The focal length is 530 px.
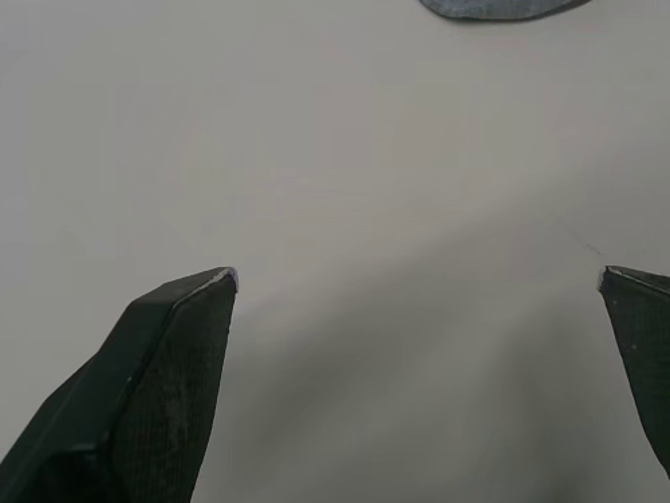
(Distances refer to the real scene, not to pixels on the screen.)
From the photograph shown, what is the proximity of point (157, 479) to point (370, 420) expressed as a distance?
0.204 feet

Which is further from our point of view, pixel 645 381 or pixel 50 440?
pixel 645 381

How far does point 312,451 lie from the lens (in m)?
0.115

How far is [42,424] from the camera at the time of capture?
6.2 cm

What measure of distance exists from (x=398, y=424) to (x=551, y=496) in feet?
0.116

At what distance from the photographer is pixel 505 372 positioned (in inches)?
4.83

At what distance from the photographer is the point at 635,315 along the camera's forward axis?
0.280 ft

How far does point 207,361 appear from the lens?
0.278 feet

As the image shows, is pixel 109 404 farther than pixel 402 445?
No

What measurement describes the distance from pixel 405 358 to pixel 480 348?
18mm

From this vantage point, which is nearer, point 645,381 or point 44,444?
point 44,444

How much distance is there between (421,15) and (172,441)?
0.168 metres

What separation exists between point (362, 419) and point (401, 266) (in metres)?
0.040

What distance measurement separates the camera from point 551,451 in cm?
11.2

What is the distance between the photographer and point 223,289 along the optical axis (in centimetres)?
9.5

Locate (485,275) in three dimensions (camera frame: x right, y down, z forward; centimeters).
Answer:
(3.9, 0.6, 13.5)

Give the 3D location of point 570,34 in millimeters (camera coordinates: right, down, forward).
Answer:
(82, -76, 176)

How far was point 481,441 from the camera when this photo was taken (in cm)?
11.7

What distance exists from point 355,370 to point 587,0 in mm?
158

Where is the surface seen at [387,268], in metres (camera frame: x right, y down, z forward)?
(0.014, 0.004, 0.138)

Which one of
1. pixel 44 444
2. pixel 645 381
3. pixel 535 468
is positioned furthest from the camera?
pixel 535 468

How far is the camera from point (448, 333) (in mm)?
129

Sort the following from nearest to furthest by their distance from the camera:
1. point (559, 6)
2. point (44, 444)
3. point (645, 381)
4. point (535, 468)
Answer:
1. point (44, 444)
2. point (645, 381)
3. point (535, 468)
4. point (559, 6)
